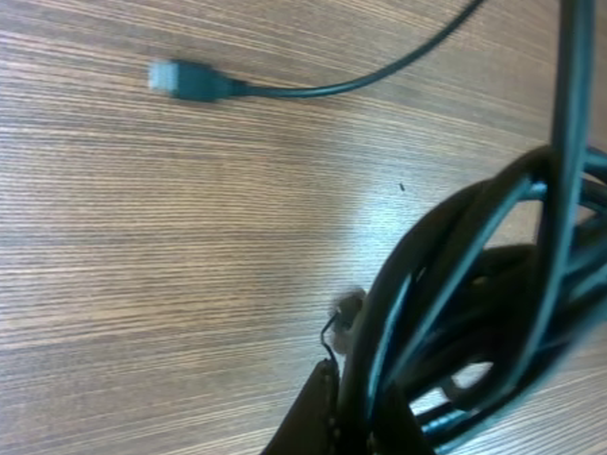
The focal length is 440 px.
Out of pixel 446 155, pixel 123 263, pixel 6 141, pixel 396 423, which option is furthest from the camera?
pixel 446 155

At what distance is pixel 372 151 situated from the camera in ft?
1.019

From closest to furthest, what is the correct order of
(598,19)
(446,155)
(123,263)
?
1. (123,263)
2. (446,155)
3. (598,19)

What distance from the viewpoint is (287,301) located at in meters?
0.298

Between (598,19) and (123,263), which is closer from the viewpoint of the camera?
(123,263)

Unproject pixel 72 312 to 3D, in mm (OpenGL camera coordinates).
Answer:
(-120, -45, -244)

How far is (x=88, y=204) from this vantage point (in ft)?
0.788

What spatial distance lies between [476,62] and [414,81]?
6.8 cm

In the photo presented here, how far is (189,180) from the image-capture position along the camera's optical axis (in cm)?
26.0

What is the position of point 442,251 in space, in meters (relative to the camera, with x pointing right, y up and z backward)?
(0.027, -0.005, -0.083)

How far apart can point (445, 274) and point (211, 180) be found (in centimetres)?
20.4

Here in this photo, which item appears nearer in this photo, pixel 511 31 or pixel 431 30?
pixel 431 30

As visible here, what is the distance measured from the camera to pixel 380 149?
1.029 feet

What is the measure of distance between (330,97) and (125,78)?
122 mm

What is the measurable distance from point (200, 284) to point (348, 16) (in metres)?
0.196

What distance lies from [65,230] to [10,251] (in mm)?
25

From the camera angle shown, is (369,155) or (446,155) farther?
(446,155)

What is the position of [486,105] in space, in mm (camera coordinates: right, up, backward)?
(153, 102, -353)

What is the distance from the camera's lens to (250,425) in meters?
0.300

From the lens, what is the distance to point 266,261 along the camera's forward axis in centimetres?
28.8

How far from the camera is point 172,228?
26.0 cm

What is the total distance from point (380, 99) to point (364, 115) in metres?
0.018

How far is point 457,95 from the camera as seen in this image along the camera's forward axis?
1.110 ft
